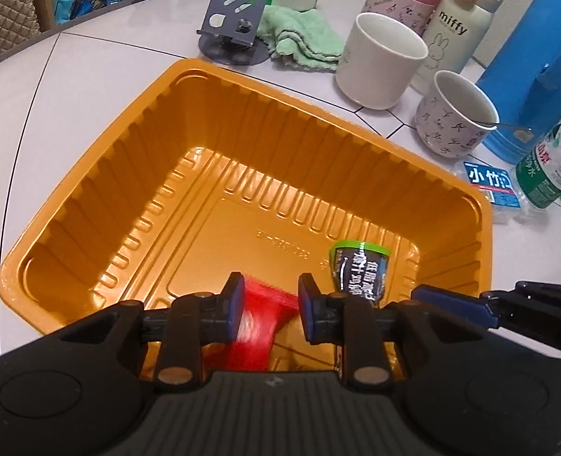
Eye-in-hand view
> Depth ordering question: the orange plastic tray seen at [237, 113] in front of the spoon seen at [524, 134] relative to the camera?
Yep.
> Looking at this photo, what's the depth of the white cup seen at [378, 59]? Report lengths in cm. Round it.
Looks like 28 centimeters.
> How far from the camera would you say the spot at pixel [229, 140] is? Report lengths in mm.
Around 264 millimeters.
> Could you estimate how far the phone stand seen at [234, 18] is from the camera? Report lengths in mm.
Maybe 294 millimeters.
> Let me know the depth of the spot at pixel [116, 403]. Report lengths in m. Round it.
It's roughly 0.05 meters from the lens.
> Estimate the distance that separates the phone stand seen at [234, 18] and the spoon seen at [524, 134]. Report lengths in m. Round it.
Approximately 0.38 meters.
